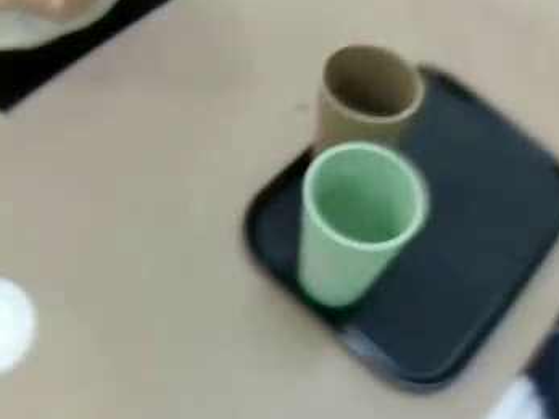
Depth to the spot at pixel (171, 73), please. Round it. 67cm
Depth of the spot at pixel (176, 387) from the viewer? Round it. 51cm
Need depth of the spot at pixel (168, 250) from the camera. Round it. 57cm
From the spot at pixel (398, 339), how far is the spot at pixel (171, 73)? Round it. 39cm
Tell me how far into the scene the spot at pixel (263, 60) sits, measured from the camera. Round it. 69cm
